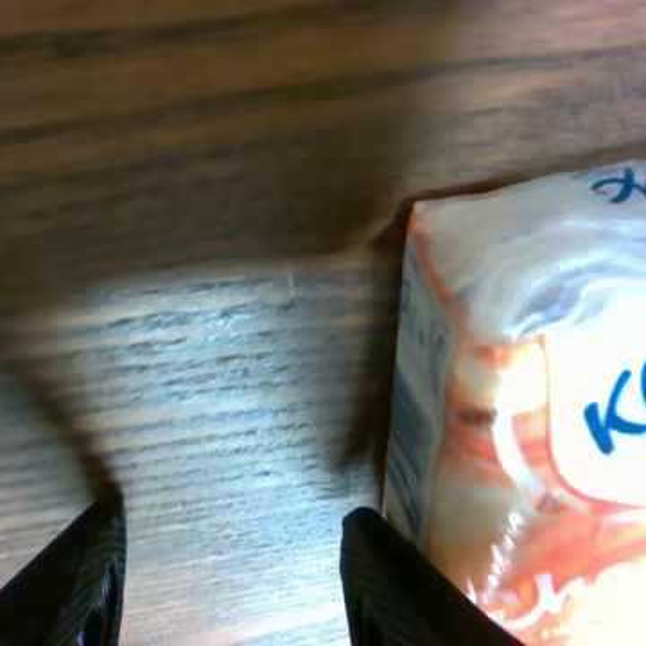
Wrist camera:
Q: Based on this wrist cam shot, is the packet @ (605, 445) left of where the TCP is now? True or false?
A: False.
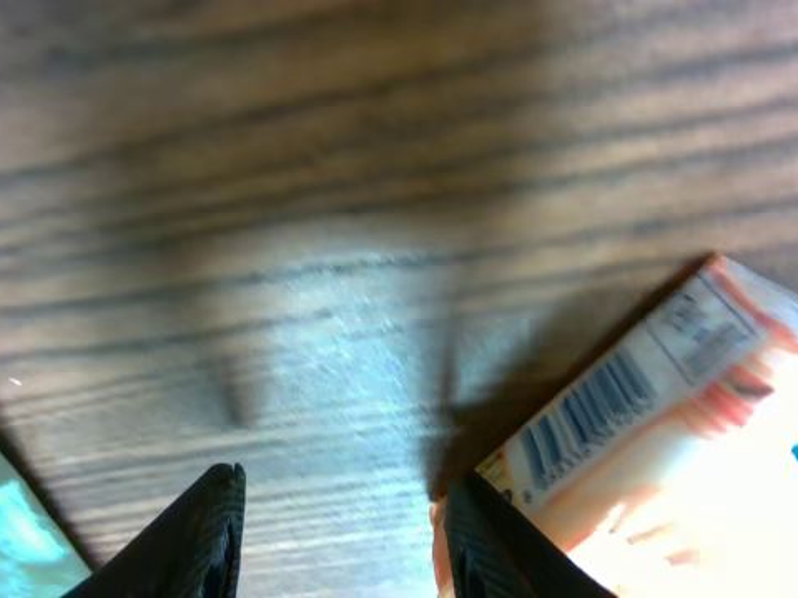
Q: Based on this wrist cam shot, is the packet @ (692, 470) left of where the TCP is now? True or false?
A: False.
